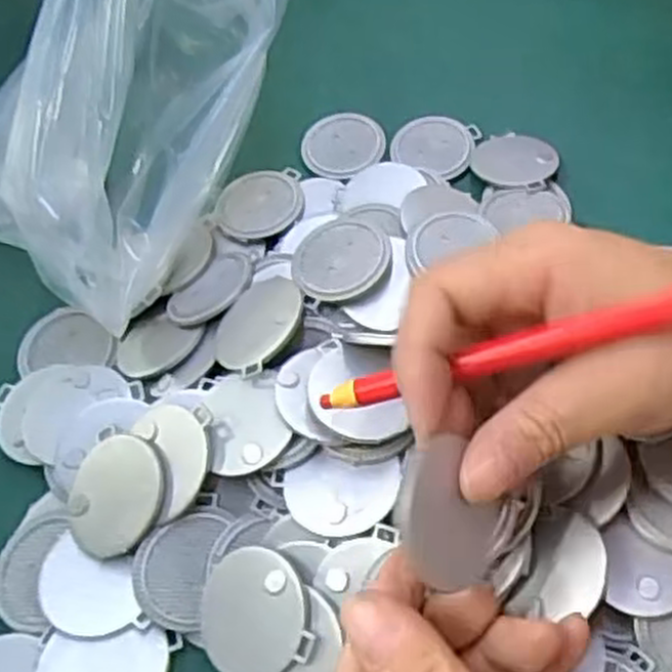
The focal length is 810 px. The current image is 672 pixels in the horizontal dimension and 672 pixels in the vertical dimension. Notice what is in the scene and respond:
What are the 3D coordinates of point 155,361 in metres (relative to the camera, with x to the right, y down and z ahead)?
(-0.071, 0.008, 0.347)

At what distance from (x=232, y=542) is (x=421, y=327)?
0.124 metres

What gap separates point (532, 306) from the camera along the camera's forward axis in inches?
9.02

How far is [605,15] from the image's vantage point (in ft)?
1.335

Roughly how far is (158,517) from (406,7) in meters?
0.282

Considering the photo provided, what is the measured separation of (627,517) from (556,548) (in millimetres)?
29

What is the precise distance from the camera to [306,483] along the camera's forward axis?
0.990ft

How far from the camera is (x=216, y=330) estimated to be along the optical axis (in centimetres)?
34.0

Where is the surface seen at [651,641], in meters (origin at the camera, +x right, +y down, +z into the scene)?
(0.105, 0.101, 0.271)

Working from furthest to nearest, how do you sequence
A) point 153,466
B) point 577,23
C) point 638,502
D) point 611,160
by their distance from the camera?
point 577,23
point 611,160
point 153,466
point 638,502

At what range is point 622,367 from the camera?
22.2cm

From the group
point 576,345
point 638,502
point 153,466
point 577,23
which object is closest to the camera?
point 576,345

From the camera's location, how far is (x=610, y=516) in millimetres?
278

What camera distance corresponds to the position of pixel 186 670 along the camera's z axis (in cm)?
30.6

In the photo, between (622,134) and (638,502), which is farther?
(622,134)

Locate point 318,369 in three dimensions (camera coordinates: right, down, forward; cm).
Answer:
(-0.5, 1.1, 30.4)

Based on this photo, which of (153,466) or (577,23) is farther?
(577,23)

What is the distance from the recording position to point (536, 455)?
22.9cm

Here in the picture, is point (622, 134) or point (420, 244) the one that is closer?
point (420, 244)

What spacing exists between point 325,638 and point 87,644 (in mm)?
83

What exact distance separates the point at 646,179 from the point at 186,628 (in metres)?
0.266

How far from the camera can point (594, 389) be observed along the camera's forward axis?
22.4cm

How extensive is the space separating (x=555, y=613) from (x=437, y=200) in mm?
173
